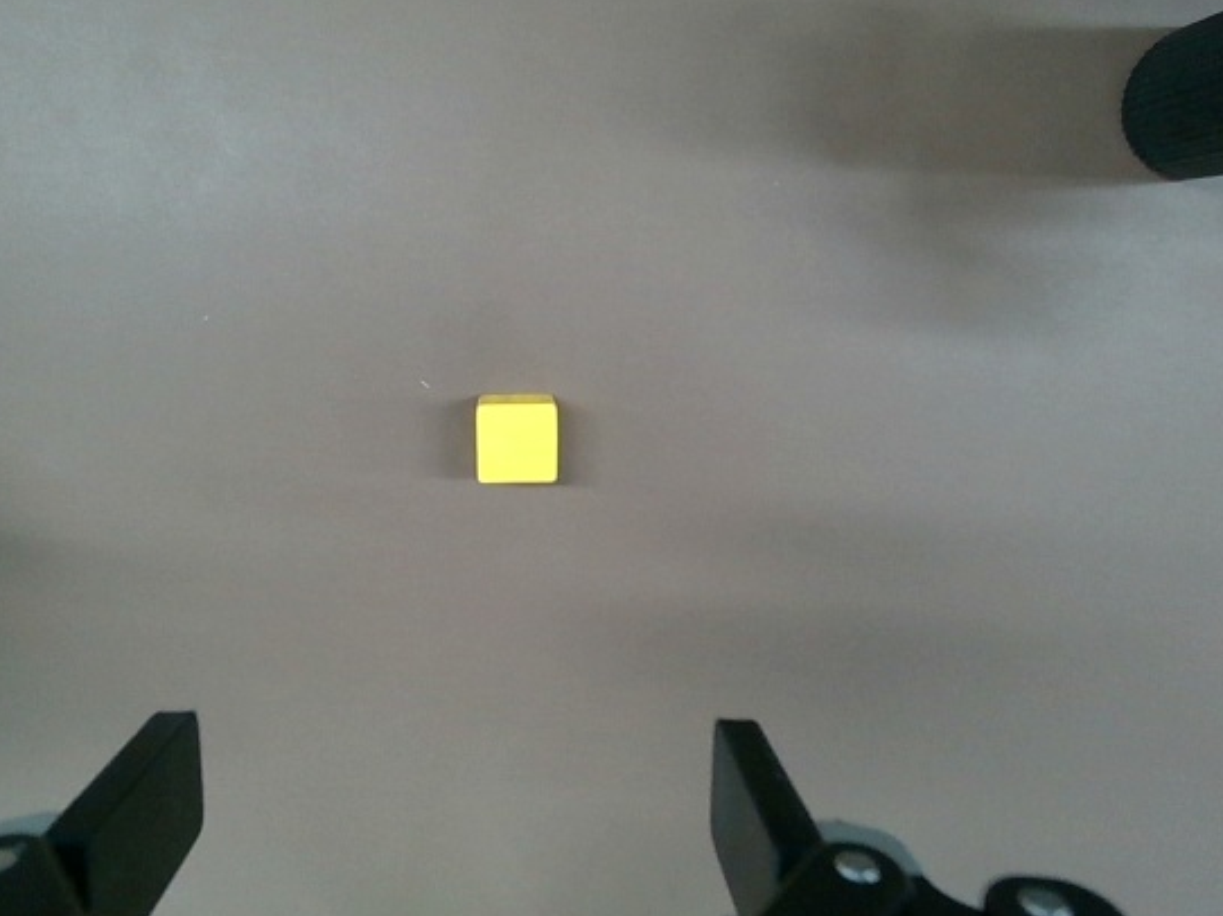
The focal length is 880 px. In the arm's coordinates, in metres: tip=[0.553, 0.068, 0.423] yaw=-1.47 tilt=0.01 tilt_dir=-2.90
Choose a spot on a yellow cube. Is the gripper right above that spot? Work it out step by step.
Yellow cube: at (513, 420)
Going straight down, the gripper lands at: (498, 442)
Gap right in the picture ~ 0.009 m
Gap up in the picture ~ 0.013 m
Picture right, in the arm's axes = (cos(yaw), sin(yaw)) = (cos(-1.47), sin(-1.47)) = (0.101, -0.995)
Picture up, in the arm's axes = (-sin(yaw), cos(yaw)) = (0.995, 0.101)
Move = gap right * picture right + gap up * picture up = 0.009 * (0.101, -0.995) + 0.013 * (0.995, 0.101) = (0.014, -0.008) m
Target = tip + move = (0.553, 0.068) + (0.014, -0.008) = (0.567, 0.060) m
Length of the move = sqrt(0.014**2 + (-0.008)**2) = 0.016 m
Lined up (within 0.02 m)? 0.016 < 0.02, so yes
